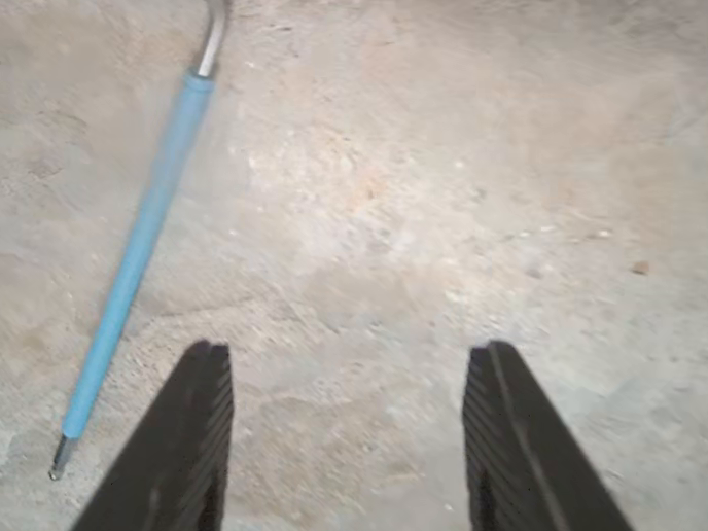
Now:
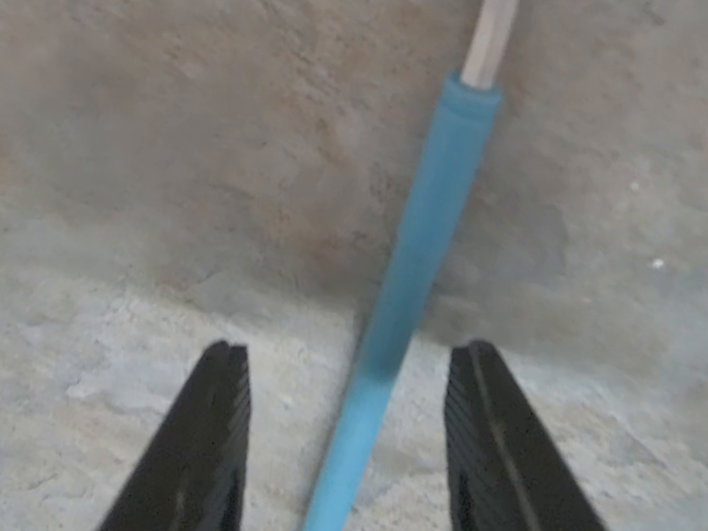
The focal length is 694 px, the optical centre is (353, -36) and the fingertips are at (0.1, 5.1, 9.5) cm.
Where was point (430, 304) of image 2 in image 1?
[177, 202]
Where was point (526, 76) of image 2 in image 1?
[232, 76]
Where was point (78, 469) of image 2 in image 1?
out of view
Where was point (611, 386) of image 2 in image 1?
[274, 266]
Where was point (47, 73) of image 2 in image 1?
out of view
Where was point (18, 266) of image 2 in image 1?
out of view
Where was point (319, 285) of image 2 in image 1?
[118, 183]
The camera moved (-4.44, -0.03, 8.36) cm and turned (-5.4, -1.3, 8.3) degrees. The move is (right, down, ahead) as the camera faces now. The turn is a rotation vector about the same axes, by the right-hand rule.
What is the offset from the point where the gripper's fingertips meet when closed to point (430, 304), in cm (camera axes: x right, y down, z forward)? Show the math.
Match in image 1: (177, 202)
Lens distortion: small
Corrected for the turn = (177, 202) rotated by (5.4, 1.3, -8.3) degrees = (229, 151)
Shift in x = 229 - 430 = -201 px
Pixels from centre = 229 - 353 = -124 px
Depth = (focal length * move right - pixels from centre * move ahead) / shift = (694 * (-4.44) - (-124) * 8.36) / (-201) = (-3081.36 - (-1036.64)) / (-201) = -2044.72 / (-201) = 10.2 cm
Right of the camera ≈ 1.1 cm
Down from the camera ≈ 4.6 cm
Offset = (right, down, depth) - fingertips = (1.1, 4.6, 10.2) - (0.1, 5.1, 9.5) = (1.0, -0.5, 0.7) cm
Would closing now pinch that exact spot? maybe
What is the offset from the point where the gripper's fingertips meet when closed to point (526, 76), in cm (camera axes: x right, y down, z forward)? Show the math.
Match in image 1: (232, 76)
Lens distortion: small
Corrected for the turn = (232, 76) rotated by (5.4, 1.3, -8.3) degrees = (262, 25)
Shift in x = 262 - 526 = -264 px
Pixels from centre = 262 - 353 = -91 px
Depth = (focal length * move right - pixels from centre * move ahead) / shift = (694 * (-4.44) - (-91) * 8.36) / (-264) = (-3081.36 - (-760.76)) / (-264) = -2320.6 / (-264) = 8.8 cm
Right of the camera = (x - centre x) * depth / focal length = (526 - 353) * 8.8 / 694 = 2.2 cm
Down from the camera = (y - centre y) * depth / focal length = (76 - (-36)) * 8.8 / 694 = 1.4 cm
Offset = (right, down, depth) - fingertips = (2.2, 1.4, 8.8) - (0.1, 5.1, 9.5) = (2.1, -3.7, -0.7) cm
Would closing now pinch that exact spot? no
